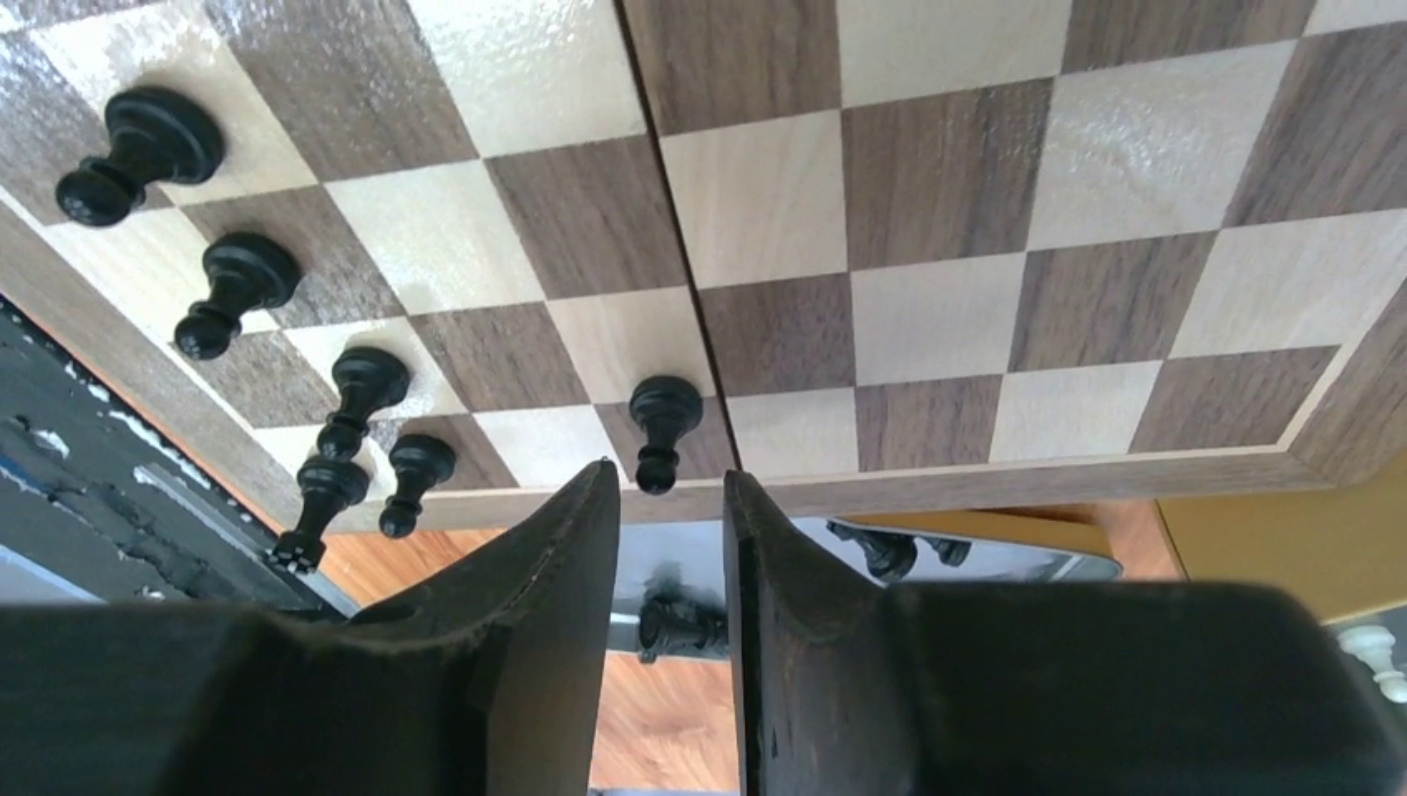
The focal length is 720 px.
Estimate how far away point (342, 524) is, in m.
0.211
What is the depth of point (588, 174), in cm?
11.5
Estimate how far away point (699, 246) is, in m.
0.125
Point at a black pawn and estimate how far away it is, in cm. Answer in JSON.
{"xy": [163, 133], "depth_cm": 10.9}
